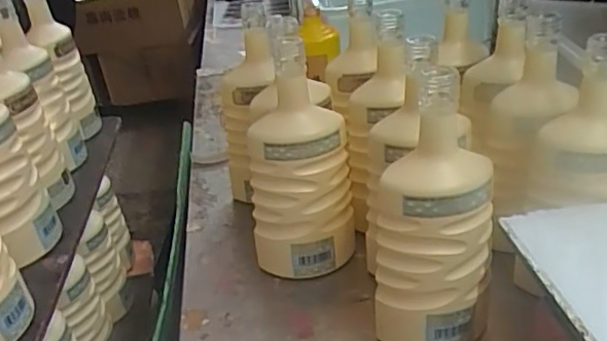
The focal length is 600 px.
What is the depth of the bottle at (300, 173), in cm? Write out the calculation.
Edges: (290, 37), (308, 278)
Physical size ≈ 24.8 cm
Apparent size = sqrt((308 - 290)^2 + (278 - 37)^2) = 242 px
Distance from the camera = focal length * physical size / apparent size = 600 * 24.8 / 242 = 61.5 cm
